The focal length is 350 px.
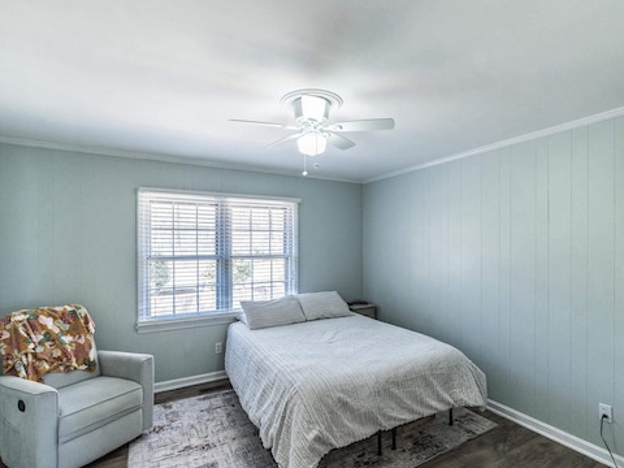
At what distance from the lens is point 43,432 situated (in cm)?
214

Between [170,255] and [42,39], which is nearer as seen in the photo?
[42,39]

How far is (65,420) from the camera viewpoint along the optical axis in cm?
224

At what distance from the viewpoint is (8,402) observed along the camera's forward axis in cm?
230

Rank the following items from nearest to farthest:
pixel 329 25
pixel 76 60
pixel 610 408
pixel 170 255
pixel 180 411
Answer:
pixel 329 25
pixel 76 60
pixel 610 408
pixel 180 411
pixel 170 255

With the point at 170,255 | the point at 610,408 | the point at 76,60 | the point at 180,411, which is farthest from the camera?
the point at 170,255

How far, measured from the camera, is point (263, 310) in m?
3.72

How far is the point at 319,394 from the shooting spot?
213 centimetres

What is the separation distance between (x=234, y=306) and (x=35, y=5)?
313cm

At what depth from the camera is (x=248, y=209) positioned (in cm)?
420

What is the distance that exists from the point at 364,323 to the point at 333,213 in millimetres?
1631

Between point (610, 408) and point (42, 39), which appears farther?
point (610, 408)

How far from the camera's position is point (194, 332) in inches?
149

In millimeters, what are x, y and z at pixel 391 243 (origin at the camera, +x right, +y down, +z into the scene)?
(1028, 129, 4360)

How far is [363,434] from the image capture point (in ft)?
7.13

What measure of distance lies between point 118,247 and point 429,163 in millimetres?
3351

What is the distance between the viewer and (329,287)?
4634 millimetres

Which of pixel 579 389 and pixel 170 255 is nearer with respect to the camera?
pixel 579 389

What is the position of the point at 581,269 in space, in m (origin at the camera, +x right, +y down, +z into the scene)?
(2.02, 0.27, 2.48)

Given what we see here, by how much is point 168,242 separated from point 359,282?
8.42 feet

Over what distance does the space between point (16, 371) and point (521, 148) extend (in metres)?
4.29

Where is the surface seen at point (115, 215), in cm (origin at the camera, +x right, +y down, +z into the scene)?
(-194, -18, 351)

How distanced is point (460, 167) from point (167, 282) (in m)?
3.28
